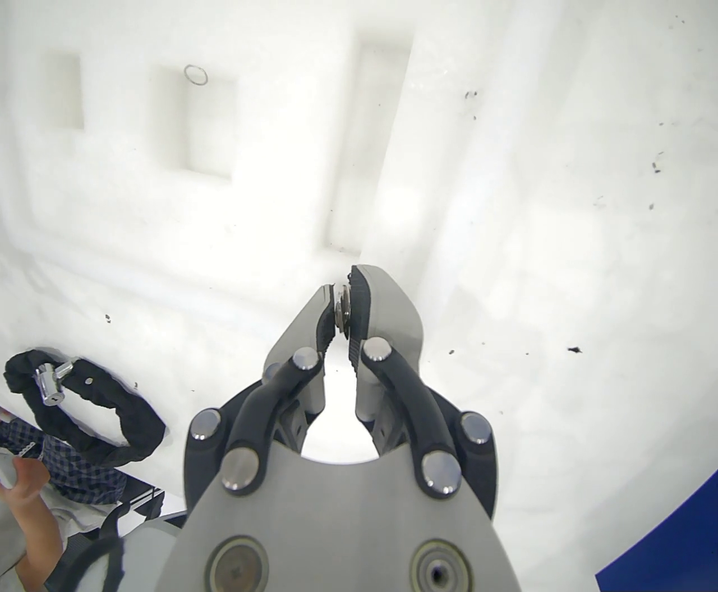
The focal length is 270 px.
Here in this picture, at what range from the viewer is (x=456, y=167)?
0.108 m

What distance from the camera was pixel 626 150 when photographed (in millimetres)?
116

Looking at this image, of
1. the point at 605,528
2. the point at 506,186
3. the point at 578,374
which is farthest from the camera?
the point at 605,528

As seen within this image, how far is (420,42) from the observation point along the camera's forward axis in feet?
0.313

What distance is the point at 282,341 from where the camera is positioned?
0.096 meters

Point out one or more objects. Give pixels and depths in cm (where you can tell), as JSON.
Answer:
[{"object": "chain lock", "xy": [124, 406]}, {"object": "thin metal ring", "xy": [197, 73]}, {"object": "key", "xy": [341, 312], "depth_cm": 12.0}]

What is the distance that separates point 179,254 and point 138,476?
0.411 m

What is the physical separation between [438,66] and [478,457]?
0.129m

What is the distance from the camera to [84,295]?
0.789 feet

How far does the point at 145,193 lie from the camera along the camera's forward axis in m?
0.149

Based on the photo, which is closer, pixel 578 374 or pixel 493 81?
pixel 493 81

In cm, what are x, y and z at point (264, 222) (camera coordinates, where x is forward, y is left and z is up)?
(14.0, 4.6, 3.3)

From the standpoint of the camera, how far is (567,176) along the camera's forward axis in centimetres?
12.6

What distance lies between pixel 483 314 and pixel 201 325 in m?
0.213

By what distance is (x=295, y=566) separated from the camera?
4.4 cm

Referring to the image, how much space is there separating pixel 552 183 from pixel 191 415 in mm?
357

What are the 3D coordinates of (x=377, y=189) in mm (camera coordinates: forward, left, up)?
(120, -11, 43)

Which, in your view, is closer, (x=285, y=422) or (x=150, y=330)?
(x=285, y=422)
